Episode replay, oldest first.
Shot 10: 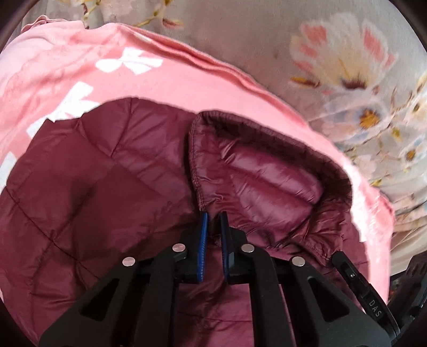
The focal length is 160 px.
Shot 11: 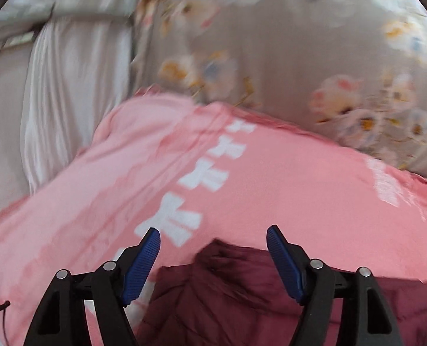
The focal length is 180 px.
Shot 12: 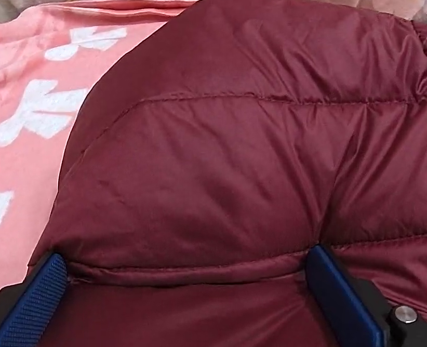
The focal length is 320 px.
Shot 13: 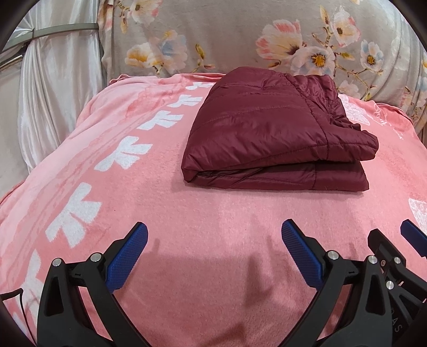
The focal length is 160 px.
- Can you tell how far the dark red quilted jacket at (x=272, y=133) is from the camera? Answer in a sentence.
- The distance from the camera to the dark red quilted jacket at (x=272, y=133) is 15.2 centimetres.
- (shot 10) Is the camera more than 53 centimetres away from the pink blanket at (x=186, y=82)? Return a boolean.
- False
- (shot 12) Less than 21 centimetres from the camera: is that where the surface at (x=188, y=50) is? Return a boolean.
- True
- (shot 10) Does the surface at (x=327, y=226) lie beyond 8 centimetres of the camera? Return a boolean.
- True
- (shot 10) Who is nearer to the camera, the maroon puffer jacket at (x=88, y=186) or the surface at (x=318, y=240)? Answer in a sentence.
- Of the surface at (x=318, y=240) and the maroon puffer jacket at (x=88, y=186), the one nearer the lens is the maroon puffer jacket at (x=88, y=186).
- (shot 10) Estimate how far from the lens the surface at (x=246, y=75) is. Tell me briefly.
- The surface at (x=246, y=75) sits 26.2 centimetres from the camera.
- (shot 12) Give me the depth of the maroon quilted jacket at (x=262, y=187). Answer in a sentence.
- The camera is separated from the maroon quilted jacket at (x=262, y=187) by 10.5 centimetres.
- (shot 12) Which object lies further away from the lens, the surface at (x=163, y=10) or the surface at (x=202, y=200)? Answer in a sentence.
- When the surface at (x=163, y=10) and the surface at (x=202, y=200) are compared by camera distance, the farther is the surface at (x=163, y=10).
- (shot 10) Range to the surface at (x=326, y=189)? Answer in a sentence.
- The surface at (x=326, y=189) appears at a camera distance of 20.7 centimetres.
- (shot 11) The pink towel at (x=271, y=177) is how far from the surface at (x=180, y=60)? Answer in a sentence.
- The distance separating the surface at (x=180, y=60) and the pink towel at (x=271, y=177) is roughly 51.7 centimetres.
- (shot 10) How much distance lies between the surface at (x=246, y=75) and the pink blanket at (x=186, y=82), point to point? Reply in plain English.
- Straight-line distance, the surface at (x=246, y=75) to the pink blanket at (x=186, y=82): 11.5 centimetres.
